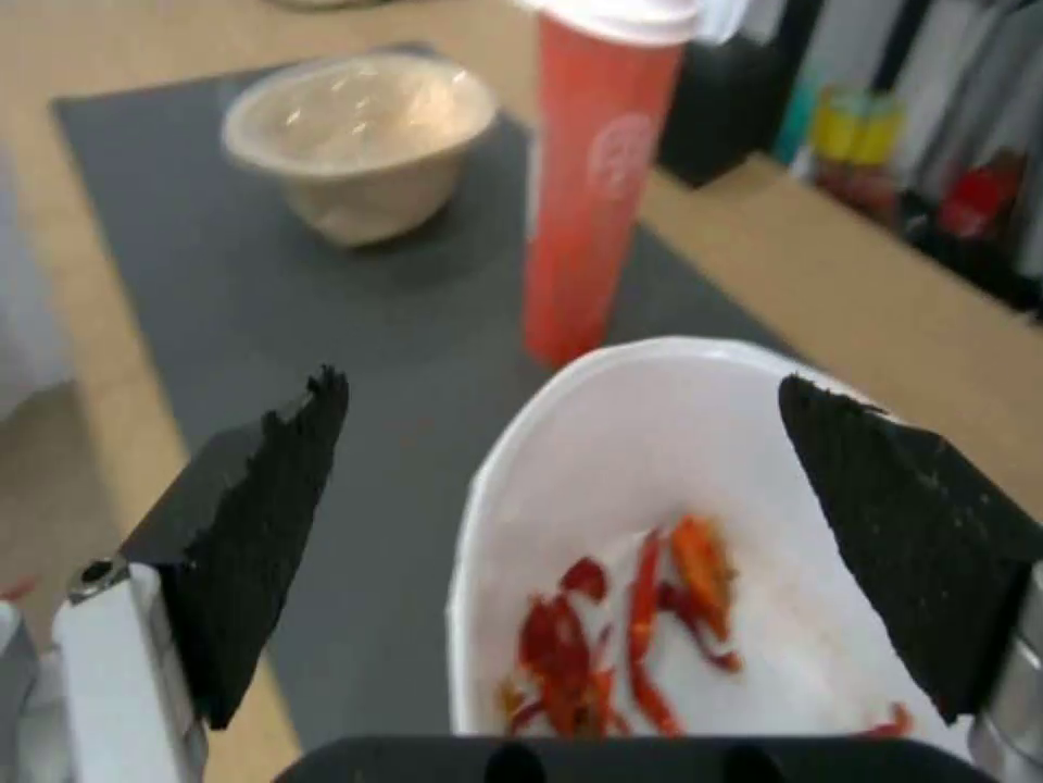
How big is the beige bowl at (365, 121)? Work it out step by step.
Physical size ≈ 16.3 cm
Edges: (292, 206), (422, 57)
Size in the image = √((422 − 292)² + (206 − 57)²) = 198 px
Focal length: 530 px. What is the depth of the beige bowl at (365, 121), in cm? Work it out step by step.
Depth = focal length × physical size ÷ size in the image = 530 × 16.3 ÷ 198 = 43.6 cm
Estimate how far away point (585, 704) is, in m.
0.234
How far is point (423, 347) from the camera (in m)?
0.368
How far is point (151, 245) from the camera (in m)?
0.392
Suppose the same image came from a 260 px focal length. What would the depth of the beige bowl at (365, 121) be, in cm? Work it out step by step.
Depth = focal length × physical size ÷ size in the image = 260 × 16.3 ÷ 198 = 21.4 cm
